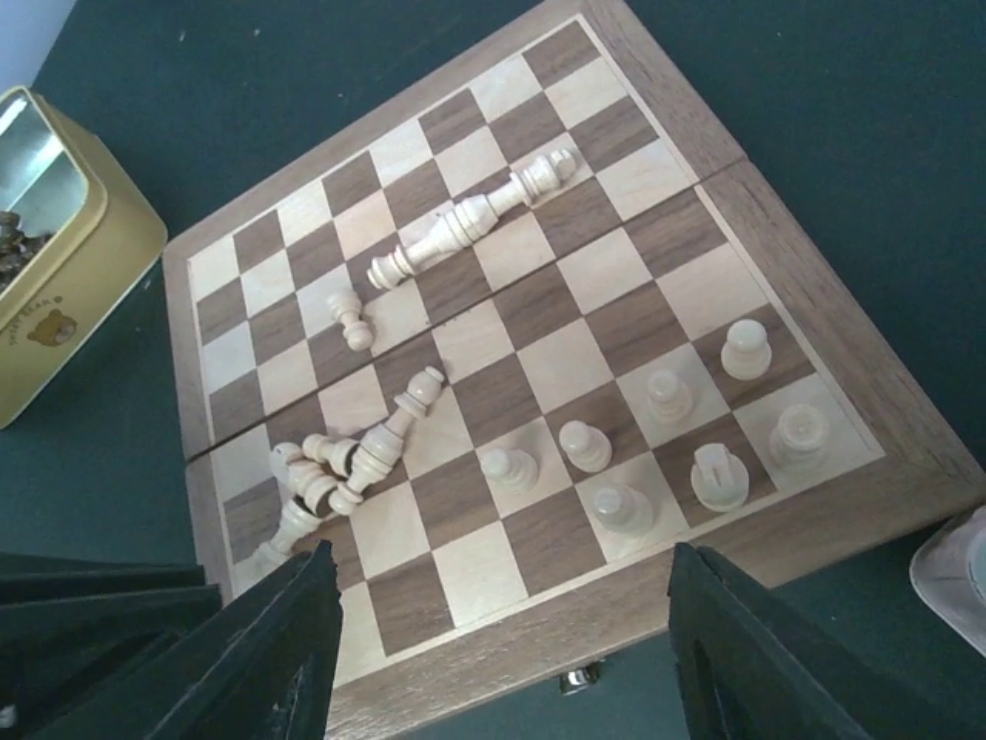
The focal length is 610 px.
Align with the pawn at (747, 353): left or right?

The answer is right.

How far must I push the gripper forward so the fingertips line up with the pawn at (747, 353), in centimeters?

Something like 11 centimeters.

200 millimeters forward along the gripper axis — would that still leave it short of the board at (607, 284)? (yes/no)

No.

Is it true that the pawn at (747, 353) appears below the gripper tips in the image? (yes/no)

No.

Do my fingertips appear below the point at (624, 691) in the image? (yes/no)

No.

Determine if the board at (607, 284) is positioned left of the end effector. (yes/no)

No.

